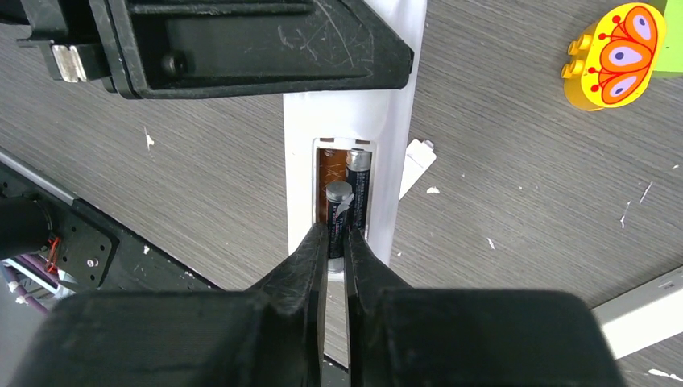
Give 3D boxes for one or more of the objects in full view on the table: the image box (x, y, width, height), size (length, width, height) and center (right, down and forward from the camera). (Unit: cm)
1. yellow butterfly toy block: [561, 2, 105, 108], [6.5, 4.5, 3.2], [17.9, -8.9, 23.5] cm

